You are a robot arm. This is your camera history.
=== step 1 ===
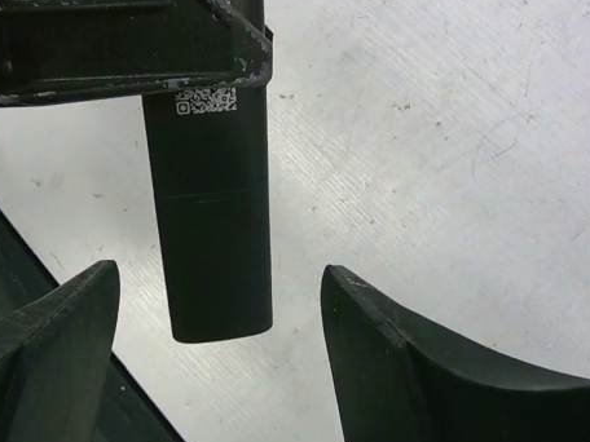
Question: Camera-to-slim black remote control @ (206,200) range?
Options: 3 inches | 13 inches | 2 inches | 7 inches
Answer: 7 inches

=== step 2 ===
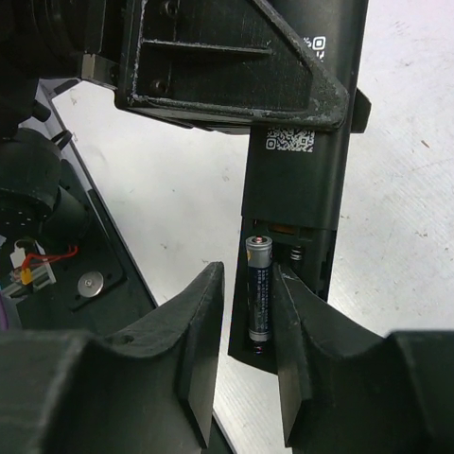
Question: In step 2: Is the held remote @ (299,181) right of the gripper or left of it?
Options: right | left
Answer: right

